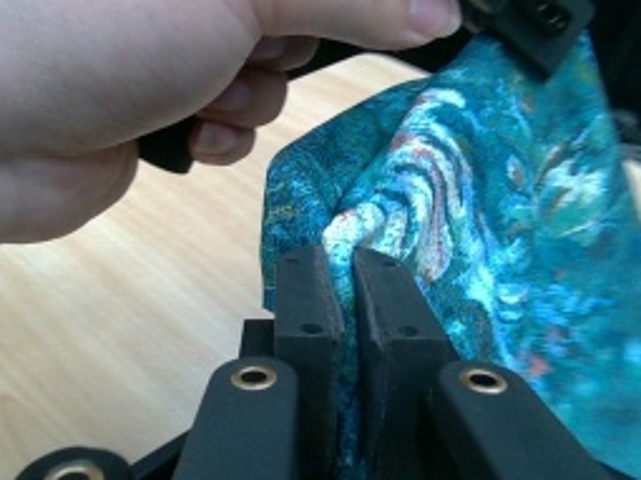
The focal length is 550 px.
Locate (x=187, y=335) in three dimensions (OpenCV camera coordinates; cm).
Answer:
(-6.7, 4.8, 27.1)

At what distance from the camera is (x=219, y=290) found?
29.7cm

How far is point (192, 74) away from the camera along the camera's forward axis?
0.106m

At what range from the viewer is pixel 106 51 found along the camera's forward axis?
3.78 inches

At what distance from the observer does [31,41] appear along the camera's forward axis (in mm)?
92

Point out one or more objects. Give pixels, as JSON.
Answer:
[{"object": "teal fabric", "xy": [509, 242]}]

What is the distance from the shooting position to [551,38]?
17.7 centimetres

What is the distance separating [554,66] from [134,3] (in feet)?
0.445

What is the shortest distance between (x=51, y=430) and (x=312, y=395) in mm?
194

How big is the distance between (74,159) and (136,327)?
171 mm

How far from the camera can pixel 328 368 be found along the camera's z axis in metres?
0.076

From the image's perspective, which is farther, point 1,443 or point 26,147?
point 1,443

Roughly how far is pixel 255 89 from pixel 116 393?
0.158 m

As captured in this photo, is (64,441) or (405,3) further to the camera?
(64,441)

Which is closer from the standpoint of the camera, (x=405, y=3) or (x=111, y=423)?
(x=405, y=3)

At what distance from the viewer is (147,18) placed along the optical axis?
0.097 metres

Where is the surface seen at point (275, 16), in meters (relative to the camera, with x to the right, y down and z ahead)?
(-0.010, -0.047, 0.114)

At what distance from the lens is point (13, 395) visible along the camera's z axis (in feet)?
0.762
